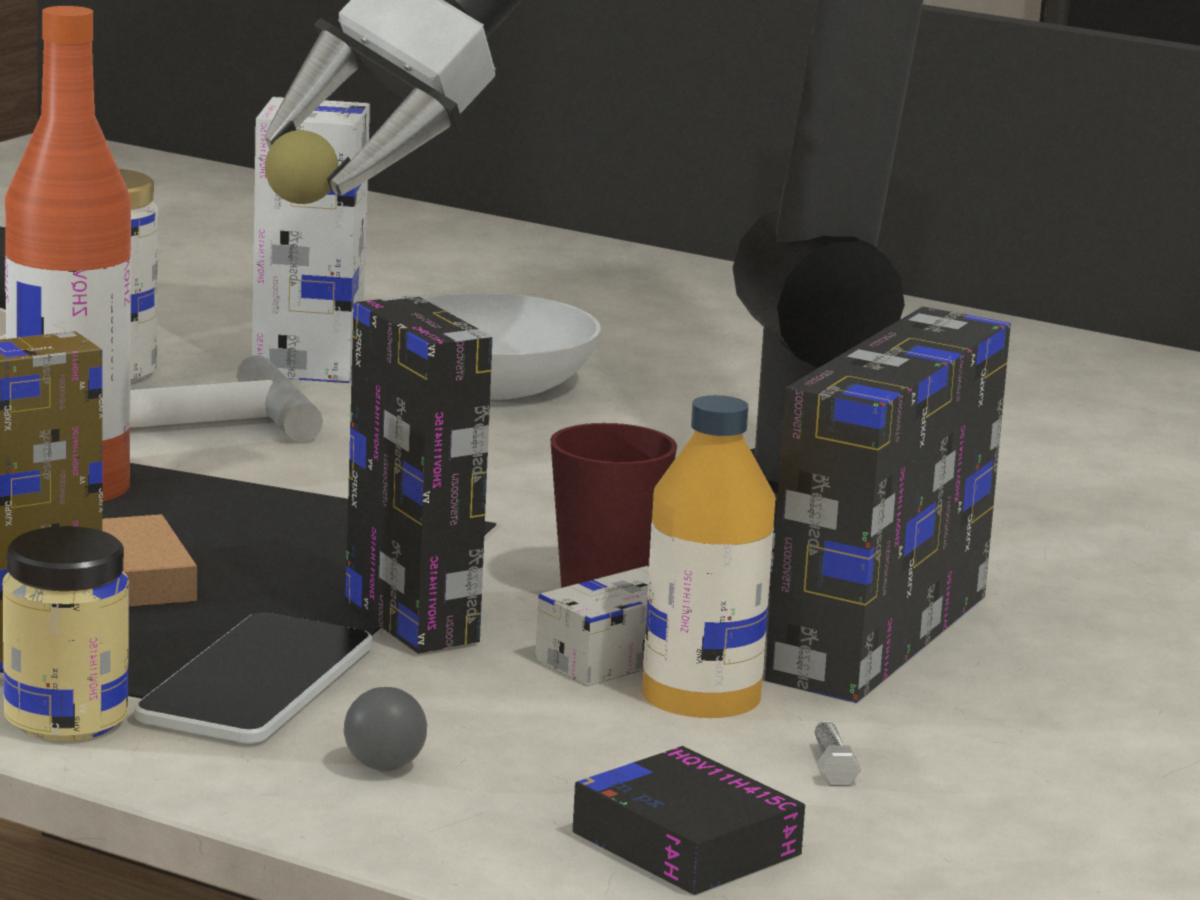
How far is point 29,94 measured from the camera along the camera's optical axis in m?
5.665

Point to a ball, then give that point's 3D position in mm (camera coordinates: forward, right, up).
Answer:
(300,166), at (1877, -172, 163)

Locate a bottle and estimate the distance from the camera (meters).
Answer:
(74, 231), 1.965 meters

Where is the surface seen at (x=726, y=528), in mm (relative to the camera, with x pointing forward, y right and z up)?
(1726, 67, -41)

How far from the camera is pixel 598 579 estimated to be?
1836 millimetres

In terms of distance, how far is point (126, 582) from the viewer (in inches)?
66.49

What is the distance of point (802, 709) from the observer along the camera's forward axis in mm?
1778

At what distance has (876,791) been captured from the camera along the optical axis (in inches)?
66.20

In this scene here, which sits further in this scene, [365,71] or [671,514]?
[365,71]

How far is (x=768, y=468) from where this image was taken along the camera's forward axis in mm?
2027

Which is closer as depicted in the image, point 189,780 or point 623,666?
point 189,780

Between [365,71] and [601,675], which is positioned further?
[365,71]

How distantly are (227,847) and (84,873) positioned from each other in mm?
1567

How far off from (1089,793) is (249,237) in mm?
1143

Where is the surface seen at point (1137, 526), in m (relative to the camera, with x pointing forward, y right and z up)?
(2.087, 0.343, -0.049)

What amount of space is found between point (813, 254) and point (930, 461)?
0.192 metres

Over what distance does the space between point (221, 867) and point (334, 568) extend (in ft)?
1.212

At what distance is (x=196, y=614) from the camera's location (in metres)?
1.860

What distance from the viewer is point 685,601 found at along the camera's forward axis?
1.741 m
